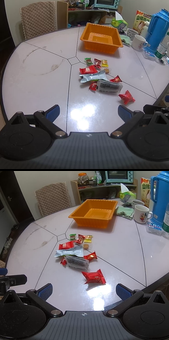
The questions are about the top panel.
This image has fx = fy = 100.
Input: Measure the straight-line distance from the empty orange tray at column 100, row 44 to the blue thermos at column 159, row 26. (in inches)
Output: 17in
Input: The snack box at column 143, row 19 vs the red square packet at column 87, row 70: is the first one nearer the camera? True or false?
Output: False
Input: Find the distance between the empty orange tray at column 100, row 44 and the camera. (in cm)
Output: 44cm
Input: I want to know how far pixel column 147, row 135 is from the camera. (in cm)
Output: 5cm
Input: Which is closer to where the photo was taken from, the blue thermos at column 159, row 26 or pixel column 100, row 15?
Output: The blue thermos at column 159, row 26
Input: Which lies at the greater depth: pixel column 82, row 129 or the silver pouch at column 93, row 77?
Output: The silver pouch at column 93, row 77
